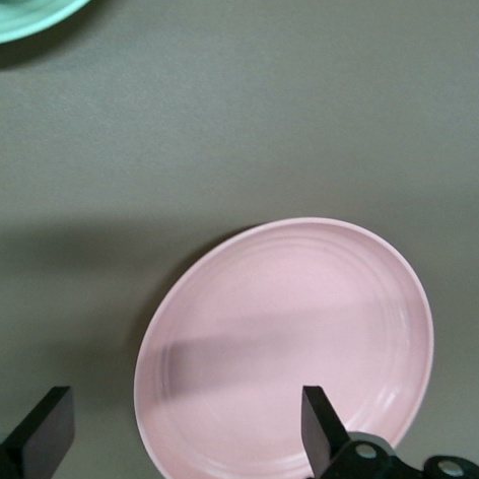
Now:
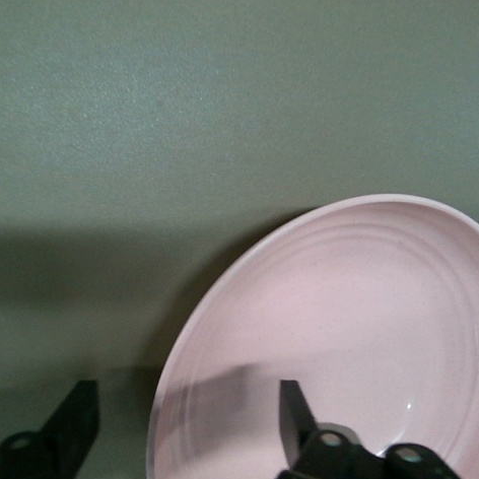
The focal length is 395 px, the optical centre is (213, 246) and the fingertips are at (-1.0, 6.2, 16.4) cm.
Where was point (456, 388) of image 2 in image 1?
[379, 355]
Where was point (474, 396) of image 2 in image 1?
[393, 361]
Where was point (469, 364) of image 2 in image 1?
[388, 338]
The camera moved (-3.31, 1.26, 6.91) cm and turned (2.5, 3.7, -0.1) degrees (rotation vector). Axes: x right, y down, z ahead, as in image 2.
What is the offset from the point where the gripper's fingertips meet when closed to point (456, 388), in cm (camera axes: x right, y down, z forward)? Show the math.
Match in image 1: (379, 355)
Lens distortion: small
Without the rotation = (379, 355) rotated by (-2.5, -3.7, 0.1) degrees = (351, 371)
Disparity in x = 351 - 456 = -105 px
Pixels from centre = 351 - 213 = 138 px
Depth = (focal length * move right - pixels from centre * move ahead) / disparity = (395 * (-3.31) - 138 * 6.91) / (-105) = (-1307.45 - 953.58) / (-105) = -2261.03 / (-105) = 21.5 cm
Right of the camera ~ 13.4 cm
Down from the camera ~ 7.8 cm
From the fingertips = (right, down, depth) - fingertips = (13.4, 7.8, 21.5) - (-1.0, 6.2, 16.4) = (14.4, 1.6, 5.1) cm
If I closed now, would that point be between the fingertips? no
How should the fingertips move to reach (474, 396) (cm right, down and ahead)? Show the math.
Match in image 1: (393, 361)
Lens distortion: small
Without the rotation = (393, 361) rotated by (-2.5, -3.7, 0.1) degrees = (365, 377)
Disparity in x = 365 - 474 = -109 px
Pixels from centre = 365 - 213 = 152 px
Depth = (focal length * move right - pixels from centre * move ahead) / disparity = (395 * (-3.31) - 152 * 6.91) / (-109) = (-1307.45 - 1050.32) / (-109) = -2357.77 / (-109) = 21.6 cm
Right of the camera ~ 14.4 cm
Down from the camera ~ 8.3 cm
From the fingertips = (right, down, depth) - fingertips = (14.4, 8.3, 21.6) - (-1.0, 6.2, 16.4) = (15.4, 2.1, 5.2) cm
If I closed now, would that point be between the fingertips? no
